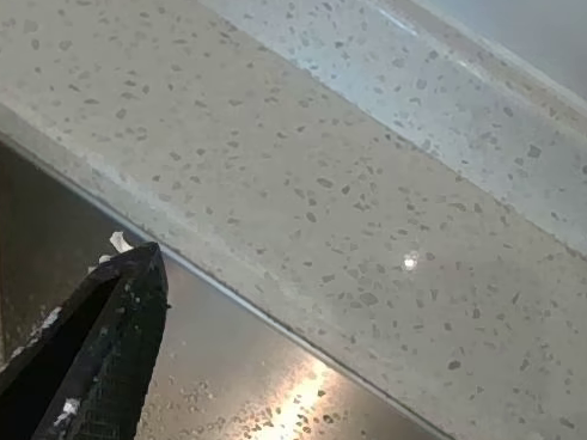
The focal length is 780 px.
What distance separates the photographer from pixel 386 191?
0.910ft

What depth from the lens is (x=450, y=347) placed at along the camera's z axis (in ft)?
0.798

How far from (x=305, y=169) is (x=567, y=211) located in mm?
96

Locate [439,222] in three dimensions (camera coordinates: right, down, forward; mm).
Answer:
(53, 1, 275)

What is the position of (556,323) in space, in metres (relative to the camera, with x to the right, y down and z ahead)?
(0.092, 0.036, 0.259)

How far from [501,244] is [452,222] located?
0.020m

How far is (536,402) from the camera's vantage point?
0.238m

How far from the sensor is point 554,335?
0.839 ft

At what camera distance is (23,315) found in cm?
33.6

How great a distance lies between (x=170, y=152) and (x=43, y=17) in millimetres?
67

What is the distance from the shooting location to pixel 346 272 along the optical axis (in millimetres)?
251

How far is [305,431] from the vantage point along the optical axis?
0.271 metres

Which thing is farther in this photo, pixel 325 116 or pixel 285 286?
pixel 325 116

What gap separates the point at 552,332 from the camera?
10.08 inches

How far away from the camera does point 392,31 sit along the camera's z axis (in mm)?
275

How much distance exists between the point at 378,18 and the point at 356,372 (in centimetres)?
12.3

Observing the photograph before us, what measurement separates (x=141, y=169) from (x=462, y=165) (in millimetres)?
115

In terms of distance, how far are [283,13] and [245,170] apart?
0.216ft

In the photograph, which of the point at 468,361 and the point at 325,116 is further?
the point at 325,116

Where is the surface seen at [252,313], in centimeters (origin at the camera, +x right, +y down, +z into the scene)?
(-1.1, 3.0, 24.8)
